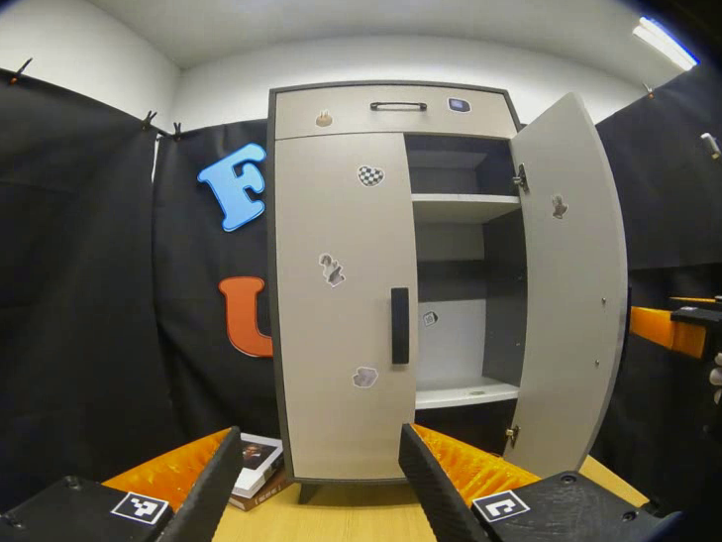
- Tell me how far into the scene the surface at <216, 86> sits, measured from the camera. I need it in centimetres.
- 143.0cm
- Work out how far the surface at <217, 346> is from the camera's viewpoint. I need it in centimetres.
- 103.8cm
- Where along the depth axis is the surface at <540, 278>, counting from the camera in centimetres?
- 54.2cm
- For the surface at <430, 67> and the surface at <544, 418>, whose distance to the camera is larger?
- The surface at <430, 67>
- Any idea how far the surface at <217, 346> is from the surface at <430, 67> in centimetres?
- 193.0cm
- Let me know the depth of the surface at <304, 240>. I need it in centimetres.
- 55.1cm
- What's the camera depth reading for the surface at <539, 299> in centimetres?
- 54.7cm
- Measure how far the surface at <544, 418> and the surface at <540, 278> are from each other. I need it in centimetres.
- 30.1cm
